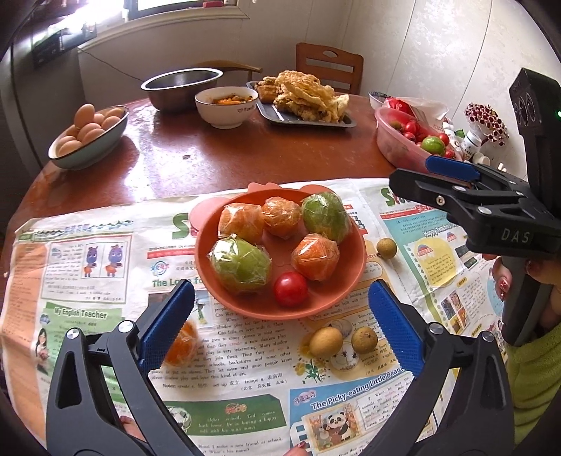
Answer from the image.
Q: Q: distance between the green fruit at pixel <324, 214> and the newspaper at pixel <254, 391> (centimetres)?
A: Somewhere around 16 centimetres.
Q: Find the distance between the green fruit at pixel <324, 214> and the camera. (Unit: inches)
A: 8 inches or so.
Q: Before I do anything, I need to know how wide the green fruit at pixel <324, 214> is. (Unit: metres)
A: Probably around 0.04 metres.
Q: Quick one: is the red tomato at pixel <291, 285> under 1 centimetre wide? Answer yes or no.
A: no
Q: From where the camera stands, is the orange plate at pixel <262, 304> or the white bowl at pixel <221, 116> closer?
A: The orange plate is nearer.
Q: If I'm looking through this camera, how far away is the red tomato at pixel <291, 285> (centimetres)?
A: Somewhere near 17 centimetres.
